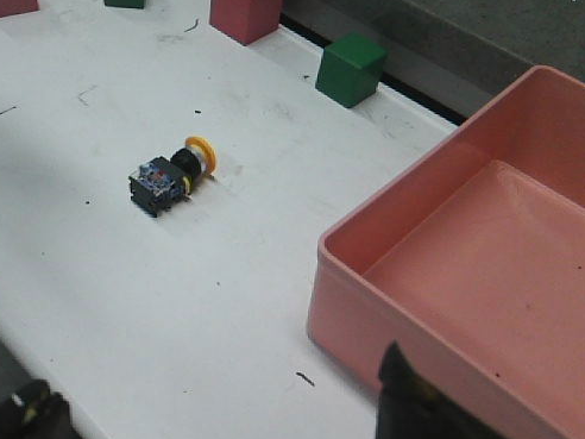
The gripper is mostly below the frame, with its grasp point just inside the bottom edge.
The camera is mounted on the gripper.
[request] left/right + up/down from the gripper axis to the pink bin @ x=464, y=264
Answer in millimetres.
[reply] The sideways and vertical offset from the gripper's axis to the pink bin @ x=464, y=264 is 208 millimetres to the right and 107 millimetres down.
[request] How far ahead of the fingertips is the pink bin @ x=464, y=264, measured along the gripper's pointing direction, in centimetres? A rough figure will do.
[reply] 36 centimetres more.
